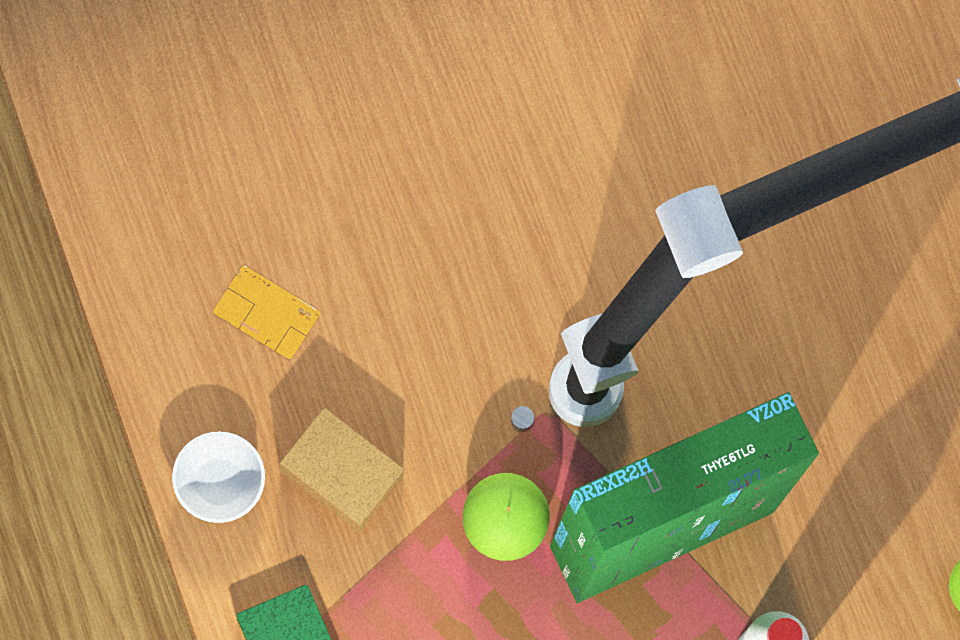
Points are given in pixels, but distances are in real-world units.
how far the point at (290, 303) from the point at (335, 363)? around 0.07m
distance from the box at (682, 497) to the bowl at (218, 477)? around 0.50m
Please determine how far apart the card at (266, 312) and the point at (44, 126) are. around 0.27m
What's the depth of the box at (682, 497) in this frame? around 3.02m
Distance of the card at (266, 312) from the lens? around 3.35m
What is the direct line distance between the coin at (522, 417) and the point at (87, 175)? around 0.47m
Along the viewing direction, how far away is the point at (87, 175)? around 3.37m
